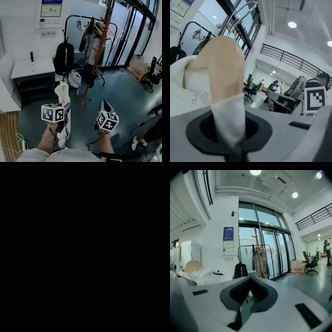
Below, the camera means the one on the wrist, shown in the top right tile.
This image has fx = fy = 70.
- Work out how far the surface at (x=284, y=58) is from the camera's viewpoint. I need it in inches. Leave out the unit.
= 196
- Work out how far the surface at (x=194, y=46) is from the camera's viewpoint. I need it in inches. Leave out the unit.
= 38
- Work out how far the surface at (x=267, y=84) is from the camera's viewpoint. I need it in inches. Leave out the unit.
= 238
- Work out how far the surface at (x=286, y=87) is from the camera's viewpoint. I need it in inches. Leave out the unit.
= 229
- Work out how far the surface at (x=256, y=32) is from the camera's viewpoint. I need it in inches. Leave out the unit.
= 153
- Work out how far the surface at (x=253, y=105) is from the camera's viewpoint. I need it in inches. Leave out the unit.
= 140
